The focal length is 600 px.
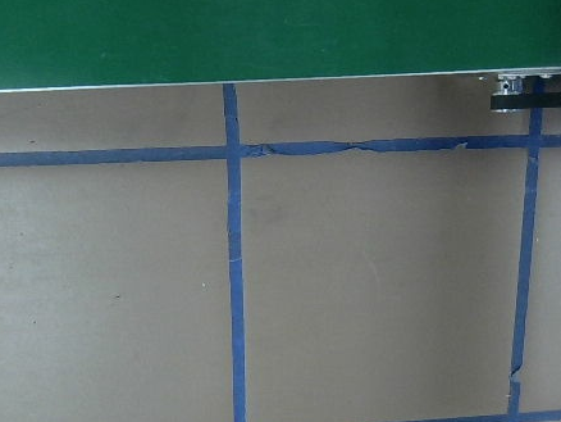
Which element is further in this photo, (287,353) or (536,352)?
(536,352)

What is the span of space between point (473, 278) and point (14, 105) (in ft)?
1.26

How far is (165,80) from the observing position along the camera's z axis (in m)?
0.37

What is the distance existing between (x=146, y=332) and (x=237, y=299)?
78mm

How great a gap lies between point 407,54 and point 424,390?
28.6 centimetres

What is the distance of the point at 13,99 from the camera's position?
0.42 meters

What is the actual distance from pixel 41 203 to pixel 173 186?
10.0cm

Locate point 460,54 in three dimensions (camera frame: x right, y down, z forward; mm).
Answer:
(114, -99, 389)

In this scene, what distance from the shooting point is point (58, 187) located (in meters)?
0.44

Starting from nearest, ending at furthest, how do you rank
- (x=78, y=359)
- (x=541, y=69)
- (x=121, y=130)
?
(x=541, y=69), (x=121, y=130), (x=78, y=359)

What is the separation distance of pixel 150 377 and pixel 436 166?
0.28 m

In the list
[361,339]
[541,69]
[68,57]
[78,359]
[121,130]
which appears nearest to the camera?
[68,57]

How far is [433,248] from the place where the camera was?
490mm

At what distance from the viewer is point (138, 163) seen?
1.457 feet

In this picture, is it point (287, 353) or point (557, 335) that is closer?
point (287, 353)

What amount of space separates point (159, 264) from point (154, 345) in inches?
2.67

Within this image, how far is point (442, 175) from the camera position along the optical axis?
0.48m

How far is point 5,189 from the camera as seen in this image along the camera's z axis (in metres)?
0.43

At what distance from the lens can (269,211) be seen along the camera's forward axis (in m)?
0.47

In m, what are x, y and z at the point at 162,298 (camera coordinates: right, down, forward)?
(-0.094, 0.069, 0.466)

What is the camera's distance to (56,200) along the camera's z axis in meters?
0.44

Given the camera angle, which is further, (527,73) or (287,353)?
(287,353)

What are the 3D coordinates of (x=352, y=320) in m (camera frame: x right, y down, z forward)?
(0.059, 0.090, 0.492)
